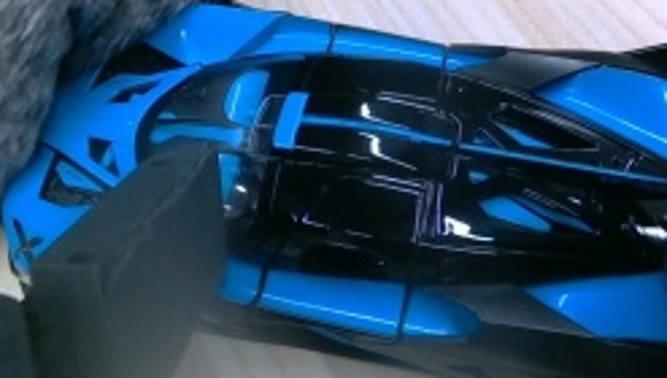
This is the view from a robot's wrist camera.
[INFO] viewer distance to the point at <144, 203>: 0.073 meters
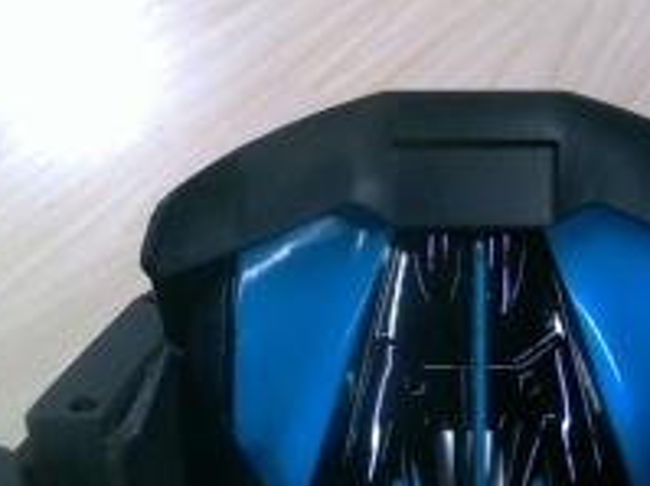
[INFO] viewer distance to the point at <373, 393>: 0.076 meters
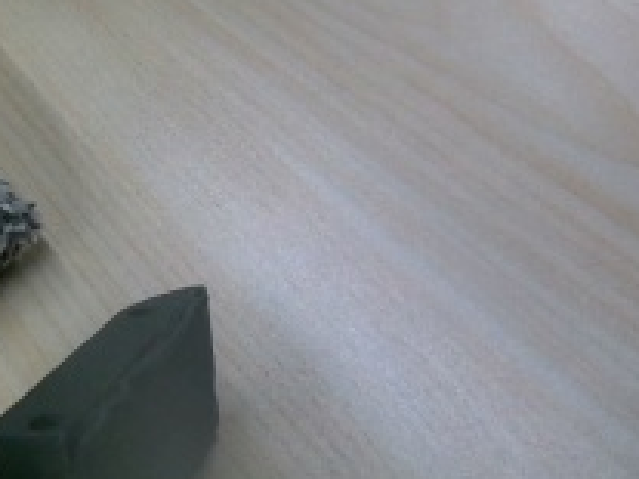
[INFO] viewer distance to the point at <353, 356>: 0.106 meters
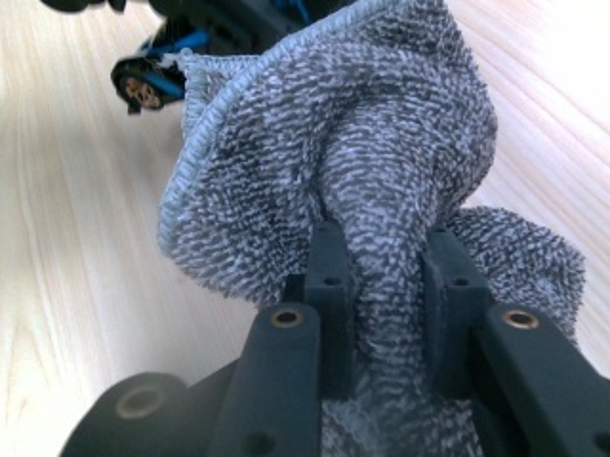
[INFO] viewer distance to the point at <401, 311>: 0.085 meters
